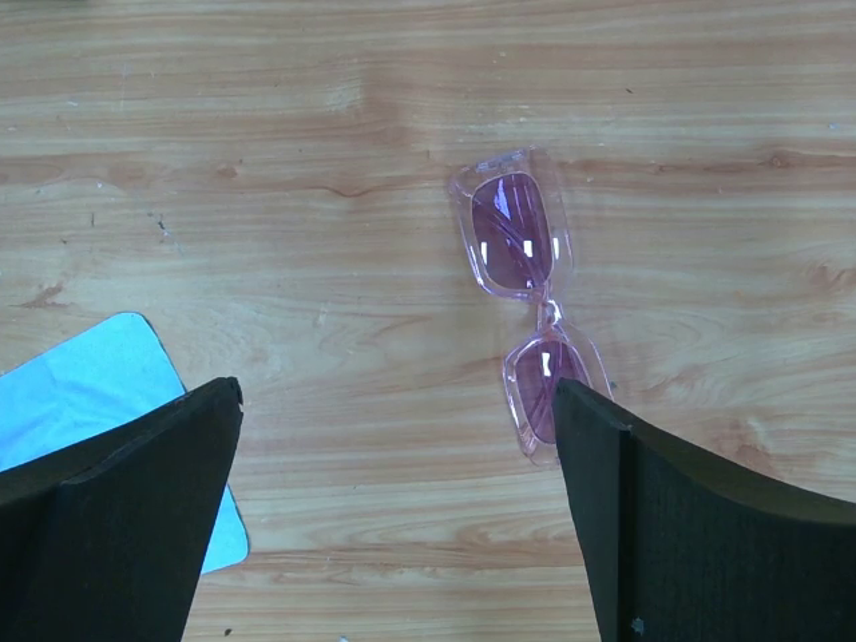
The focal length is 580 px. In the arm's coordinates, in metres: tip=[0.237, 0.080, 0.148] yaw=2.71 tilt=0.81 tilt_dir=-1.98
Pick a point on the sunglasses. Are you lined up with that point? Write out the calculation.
Sunglasses: pixel (514, 238)
Going straight down, the gripper lands at: (413, 342)
Gap right in the image: about 0.048 m
Gap up in the image: about 0.049 m
Image right, in the arm's axes = (cos(yaw), sin(yaw)) = (cos(2.71), sin(2.71)) = (-0.908, 0.418)
Image up, in the arm's axes = (-sin(yaw), cos(yaw)) = (-0.418, -0.908)
Move = gap right * image right + gap up * image up = 0.048 * (-0.908, 0.418) + 0.049 * (-0.418, -0.908) = (-0.064, -0.024) m
Goal = tip + move = (0.237, 0.080) + (-0.064, -0.024) = (0.173, 0.056) m
Length of the move = sqrt((-0.064)^2 + (-0.024)^2) = 0.068 m
Lined up (within 0.02 m)? 0.068 >= 0.02, so no
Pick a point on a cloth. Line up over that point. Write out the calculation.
Cloth: pixel (56, 401)
Going straight down, the gripper lands at: (413, 342)
Gap right in the image: about -0.182 m
Gap up in the image: about -0.031 m
Image right, in the arm's axes = (cos(yaw), sin(yaw)) = (cos(2.71), sin(2.71)) = (-0.908, 0.418)
Image up, in the arm's axes = (-sin(yaw), cos(yaw)) = (-0.418, -0.908)
Move = gap right * image right + gap up * image up = -0.182 * (-0.908, 0.418) + (-0.031) * (-0.418, -0.908) = (0.178, -0.048) m
Goal = tip + move = (0.237, 0.080) + (0.178, -0.048) = (0.415, 0.032) m
Length of the move = sqrt(0.178^2 + (-0.048)^2) = 0.184 m
Lined up before the move (within 0.02 m)? 0.184 >= 0.02, so no
